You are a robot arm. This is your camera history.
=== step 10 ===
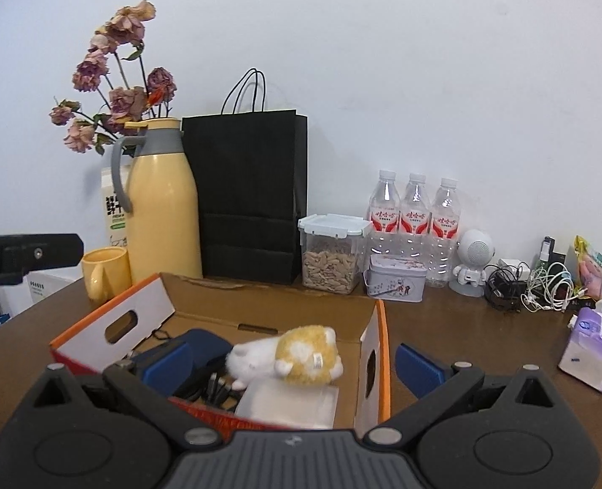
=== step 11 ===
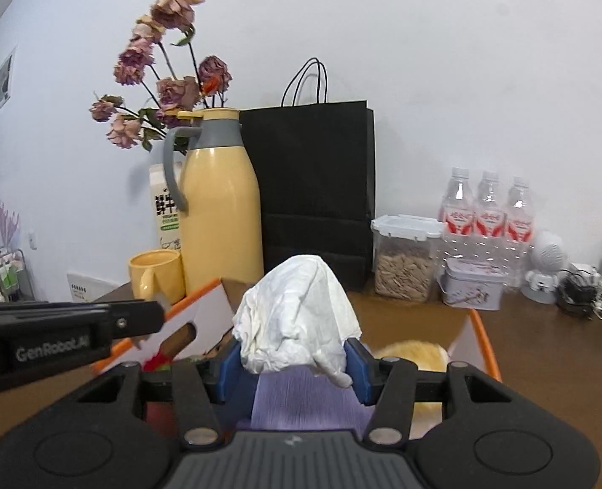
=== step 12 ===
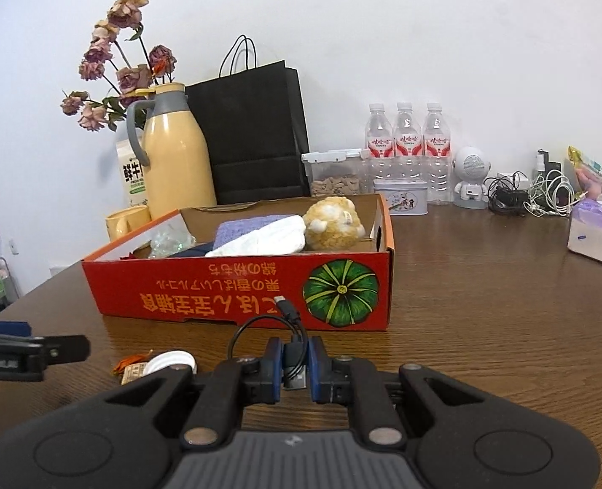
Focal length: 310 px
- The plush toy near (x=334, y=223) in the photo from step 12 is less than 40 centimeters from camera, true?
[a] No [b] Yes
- [b] Yes
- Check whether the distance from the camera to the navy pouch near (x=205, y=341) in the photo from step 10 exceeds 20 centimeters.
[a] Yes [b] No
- [a] Yes
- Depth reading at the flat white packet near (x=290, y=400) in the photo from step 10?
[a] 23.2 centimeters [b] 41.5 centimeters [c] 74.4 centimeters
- [a] 23.2 centimeters
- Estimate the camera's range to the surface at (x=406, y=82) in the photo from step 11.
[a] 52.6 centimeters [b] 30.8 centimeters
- [a] 52.6 centimeters
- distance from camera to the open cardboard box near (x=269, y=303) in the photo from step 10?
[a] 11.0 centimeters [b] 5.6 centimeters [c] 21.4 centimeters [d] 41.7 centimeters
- [d] 41.7 centimeters
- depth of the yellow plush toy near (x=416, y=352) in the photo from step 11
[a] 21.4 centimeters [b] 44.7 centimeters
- [a] 21.4 centimeters
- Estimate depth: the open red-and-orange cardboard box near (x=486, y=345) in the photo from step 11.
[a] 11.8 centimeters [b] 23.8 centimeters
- [b] 23.8 centimeters
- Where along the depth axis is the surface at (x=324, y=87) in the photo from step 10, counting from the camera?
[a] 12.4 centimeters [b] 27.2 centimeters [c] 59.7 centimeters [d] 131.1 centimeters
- [c] 59.7 centimeters
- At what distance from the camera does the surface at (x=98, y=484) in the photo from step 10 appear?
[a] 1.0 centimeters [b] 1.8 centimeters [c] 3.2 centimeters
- [c] 3.2 centimeters
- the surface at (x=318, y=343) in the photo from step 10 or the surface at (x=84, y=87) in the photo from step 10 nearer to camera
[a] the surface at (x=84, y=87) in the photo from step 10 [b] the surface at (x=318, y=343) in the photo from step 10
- [b] the surface at (x=318, y=343) in the photo from step 10
